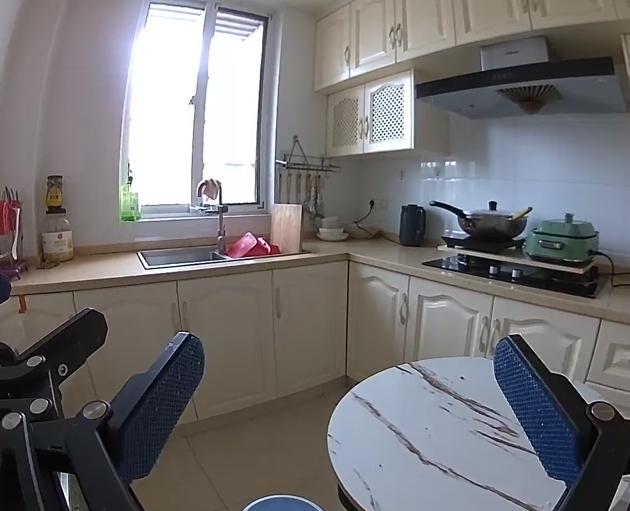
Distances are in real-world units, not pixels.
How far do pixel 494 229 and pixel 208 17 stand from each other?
6.875ft

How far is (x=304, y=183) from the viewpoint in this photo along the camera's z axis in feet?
7.338

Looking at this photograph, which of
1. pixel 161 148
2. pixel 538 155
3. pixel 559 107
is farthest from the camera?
pixel 161 148

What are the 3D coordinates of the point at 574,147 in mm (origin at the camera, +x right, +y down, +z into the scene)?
(1202, -493, 1236)

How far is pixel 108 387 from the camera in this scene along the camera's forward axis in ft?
3.802

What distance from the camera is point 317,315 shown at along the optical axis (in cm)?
172.5

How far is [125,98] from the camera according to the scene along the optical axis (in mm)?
1545

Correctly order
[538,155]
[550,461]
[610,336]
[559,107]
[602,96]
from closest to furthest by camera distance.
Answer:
[550,461] < [610,336] < [602,96] < [559,107] < [538,155]

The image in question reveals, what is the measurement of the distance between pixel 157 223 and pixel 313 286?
0.901 meters

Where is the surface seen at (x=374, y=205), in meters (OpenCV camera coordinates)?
(0.408, -0.347, 2.362)

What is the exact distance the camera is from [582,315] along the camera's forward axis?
843 millimetres

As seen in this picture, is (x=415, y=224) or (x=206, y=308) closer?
(x=206, y=308)

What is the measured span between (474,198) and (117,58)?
7.025 ft

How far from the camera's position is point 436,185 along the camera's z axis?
193.8 centimetres

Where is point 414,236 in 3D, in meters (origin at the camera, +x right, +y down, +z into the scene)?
(0.575, -0.111, 1.961)

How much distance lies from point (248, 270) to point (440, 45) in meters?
1.358

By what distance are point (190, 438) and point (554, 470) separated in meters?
1.694

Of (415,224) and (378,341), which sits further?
(415,224)

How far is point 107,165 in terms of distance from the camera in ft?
5.100

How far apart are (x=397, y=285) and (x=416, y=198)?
779mm

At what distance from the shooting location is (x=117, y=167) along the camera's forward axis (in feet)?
5.209

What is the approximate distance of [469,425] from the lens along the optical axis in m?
0.514

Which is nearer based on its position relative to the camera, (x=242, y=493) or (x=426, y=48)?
(x=242, y=493)
